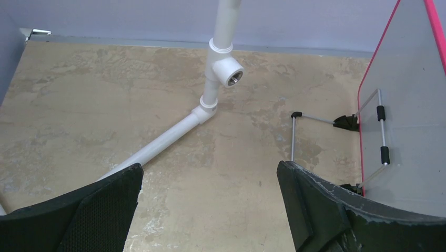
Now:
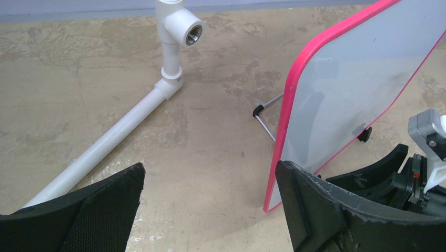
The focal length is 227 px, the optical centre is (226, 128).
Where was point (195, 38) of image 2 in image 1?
[235, 80]
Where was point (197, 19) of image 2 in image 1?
[240, 66]
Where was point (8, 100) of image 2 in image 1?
[73, 106]
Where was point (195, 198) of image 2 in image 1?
[212, 217]
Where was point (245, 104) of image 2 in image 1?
[268, 138]
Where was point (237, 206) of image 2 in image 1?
[249, 231]
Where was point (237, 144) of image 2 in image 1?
[257, 173]
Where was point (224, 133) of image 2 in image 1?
[246, 161]
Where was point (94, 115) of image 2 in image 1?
[137, 128]
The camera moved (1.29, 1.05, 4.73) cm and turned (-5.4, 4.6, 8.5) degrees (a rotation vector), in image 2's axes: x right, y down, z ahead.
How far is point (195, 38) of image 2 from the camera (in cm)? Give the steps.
Same point in image 1: (235, 80)
Lens distortion: small
Without the rotation = (235, 80) rotated by (5.4, -4.6, -8.5) degrees = (208, 58)
Parallax in y = 58 − 38 = 20 px
Pixels from centre = 58 − 128 = -70 px
Depth = (focal length × move down − pixels from centre × move ahead) / parallax = (227 × 1.05 − (-70) × 4.73) / 20 = (238.35 − (-331.1)) / 20 = 569.45 / 20 = 28.5 cm
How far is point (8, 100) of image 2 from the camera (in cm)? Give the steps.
Same point in image 1: (73, 106)
Lens distortion: small
Without the rotation = (73, 106) rotated by (5.4, -4.6, -8.5) degrees = (40, 108)
Parallax in x = 40 − 8 = 32 px
Pixels from centre = 40 − 226 = -186 px
Depth = (focal length × move right − pixels from centre × move ahead) / parallax = (227 × 1.29 − (-186) × 4.73) / 32 = (292.83 − (-879.78)) / 32 = 1172.61 / 32 = 36.6 cm
